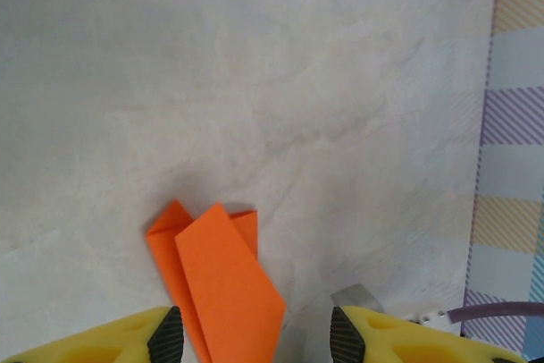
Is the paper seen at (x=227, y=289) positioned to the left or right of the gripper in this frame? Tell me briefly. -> Confirmed: left.
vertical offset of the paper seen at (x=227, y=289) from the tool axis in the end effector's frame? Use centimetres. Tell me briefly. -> You'd move 5.5 centimetres down.
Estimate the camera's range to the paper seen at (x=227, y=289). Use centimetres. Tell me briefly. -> Close to 18.5 centimetres.
